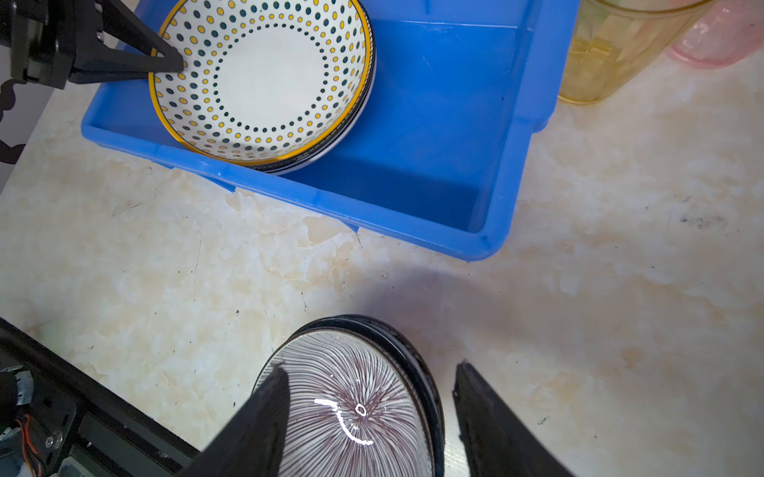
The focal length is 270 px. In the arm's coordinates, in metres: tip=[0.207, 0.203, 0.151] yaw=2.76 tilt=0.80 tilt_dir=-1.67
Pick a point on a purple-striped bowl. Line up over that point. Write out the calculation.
Purple-striped bowl: at (351, 412)
Going straight down, the gripper lands at: (394, 356)
Gap right in the picture ≈ -0.038 m
Gap up in the picture ≈ -0.039 m
Picture right, in the arm's axes = (cos(yaw), sin(yaw)) = (cos(2.76), sin(2.76)) = (-0.928, 0.372)
Picture up, in the arm's axes = (-sin(yaw), cos(yaw)) = (-0.372, -0.928)
Move = gap right · picture right + gap up · picture up = -0.038 · (-0.928, 0.372) + (-0.039) · (-0.372, -0.928) = (0.050, 0.022) m
New position = tip + move = (0.207, 0.203) + (0.050, 0.022) = (0.257, 0.225) m
Distance to move = √(0.050² + 0.022²) = 0.055 m
Lined up before the move (within 0.02 m)? 0.055 ≥ 0.02, so no
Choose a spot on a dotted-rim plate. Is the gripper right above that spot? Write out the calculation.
Dotted-rim plate: at (265, 78)
Going straight down, the gripper lands at: (394, 356)
Gap right in the picture ≈ -0.134 m
Gap up in the picture ≈ 0.239 m
Picture right, in the arm's axes = (cos(yaw), sin(yaw)) = (cos(2.76), sin(2.76)) = (-0.928, 0.372)
Picture up, in the arm's axes = (-sin(yaw), cos(yaw)) = (-0.372, -0.928)
Move = gap right · picture right + gap up · picture up = -0.134 · (-0.928, 0.372) + 0.239 · (-0.372, -0.928) = (0.035, -0.272) m
New position = tip + move = (0.207, 0.203) + (0.035, -0.272) = (0.242, -0.069) m
Distance to move = √(0.035² + (-0.272)²) = 0.274 m
Lined up (within 0.02 m)? 0.274 ≥ 0.02, so no
